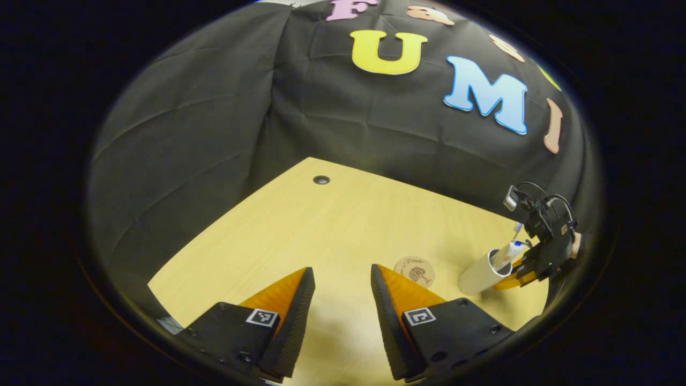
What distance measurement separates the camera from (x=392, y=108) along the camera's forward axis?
2.101 ft

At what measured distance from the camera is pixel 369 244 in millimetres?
429

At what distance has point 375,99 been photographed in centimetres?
64.3

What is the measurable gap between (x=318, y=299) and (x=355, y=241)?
19.6 cm

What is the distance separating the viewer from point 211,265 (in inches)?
11.20

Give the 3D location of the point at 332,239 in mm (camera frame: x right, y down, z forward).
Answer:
(-30, 125, 430)

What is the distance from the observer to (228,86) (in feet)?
1.702

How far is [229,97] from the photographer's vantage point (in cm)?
57.1

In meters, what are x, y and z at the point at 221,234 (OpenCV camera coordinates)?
(-0.333, 0.115, 0.370)

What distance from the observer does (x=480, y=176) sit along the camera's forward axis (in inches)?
24.33

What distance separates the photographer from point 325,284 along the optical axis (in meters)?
0.324

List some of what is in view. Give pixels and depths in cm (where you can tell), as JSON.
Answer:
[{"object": "cup", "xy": [479, 273]}, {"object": "coaster", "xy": [414, 271], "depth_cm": 35.9}]

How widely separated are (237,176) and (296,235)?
73.4cm

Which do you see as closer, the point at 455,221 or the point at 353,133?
the point at 455,221

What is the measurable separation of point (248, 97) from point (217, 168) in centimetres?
46.6

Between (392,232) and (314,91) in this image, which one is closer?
(392,232)

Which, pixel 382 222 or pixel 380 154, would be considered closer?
pixel 382 222

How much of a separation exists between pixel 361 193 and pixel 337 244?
245 mm
